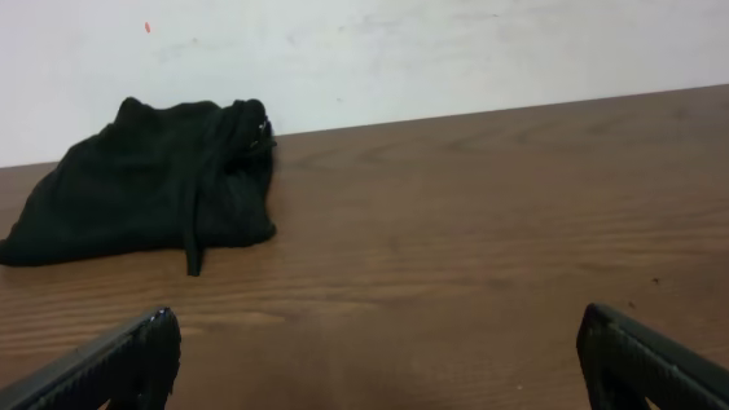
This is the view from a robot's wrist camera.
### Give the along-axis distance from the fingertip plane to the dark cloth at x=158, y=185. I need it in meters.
0.293 meters.

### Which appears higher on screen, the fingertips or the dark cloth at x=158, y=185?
The dark cloth at x=158, y=185.

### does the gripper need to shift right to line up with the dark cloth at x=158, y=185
No

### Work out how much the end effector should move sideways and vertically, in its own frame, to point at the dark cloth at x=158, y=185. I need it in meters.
0.208 meters left, then 0.114 meters down.

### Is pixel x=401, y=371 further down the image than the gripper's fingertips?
Yes.

